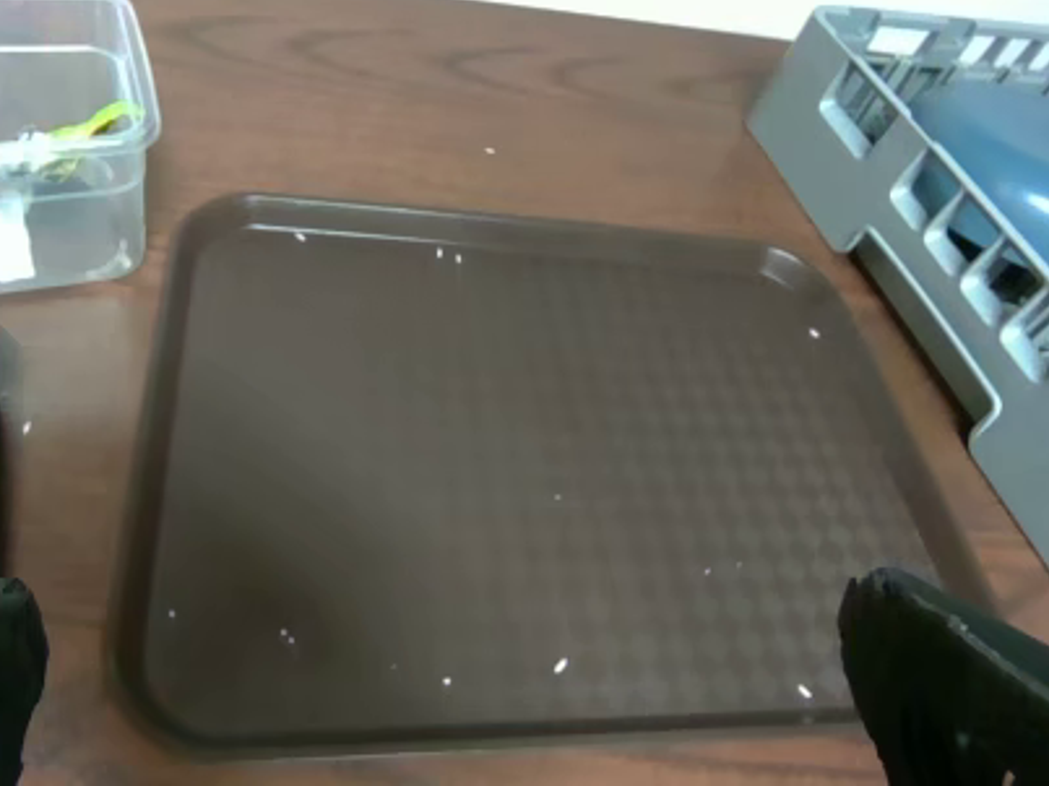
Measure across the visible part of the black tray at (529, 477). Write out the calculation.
Actual size: about 41.7 cm
Edges: (139, 464), (958, 536)
Size in the image = sqrt((958 - 139)^2 + (536 - 464)^2) = 822 px
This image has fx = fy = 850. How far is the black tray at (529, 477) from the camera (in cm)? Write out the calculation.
Depth = focal length * actual size / size in the image = 850 * 41.7 / 822 = 43.1 cm
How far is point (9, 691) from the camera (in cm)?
8.8
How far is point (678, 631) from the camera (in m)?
0.38
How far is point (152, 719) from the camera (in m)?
0.31
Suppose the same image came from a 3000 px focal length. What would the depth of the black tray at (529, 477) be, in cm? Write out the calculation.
Depth = focal length * actual size / size in the image = 3000 * 41.7 / 822 = 152.2 cm
